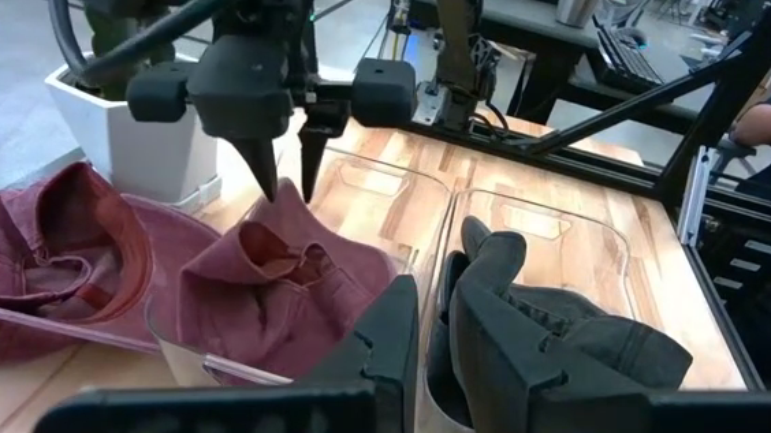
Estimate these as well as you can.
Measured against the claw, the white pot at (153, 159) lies left.
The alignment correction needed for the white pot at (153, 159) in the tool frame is 25.1 cm to the left and 3.5 cm down.
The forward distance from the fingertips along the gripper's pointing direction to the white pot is 32.3 cm.
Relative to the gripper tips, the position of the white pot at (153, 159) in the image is higher.
